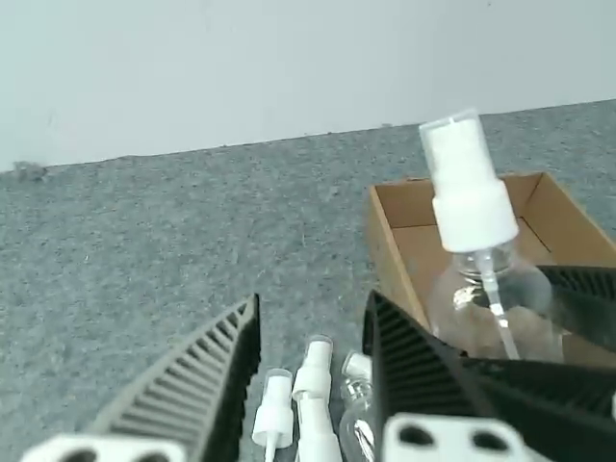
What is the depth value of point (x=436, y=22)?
412 millimetres
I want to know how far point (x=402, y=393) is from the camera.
86 millimetres
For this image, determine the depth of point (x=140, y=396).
84 millimetres
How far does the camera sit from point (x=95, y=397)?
263 millimetres
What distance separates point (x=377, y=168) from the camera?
402 millimetres
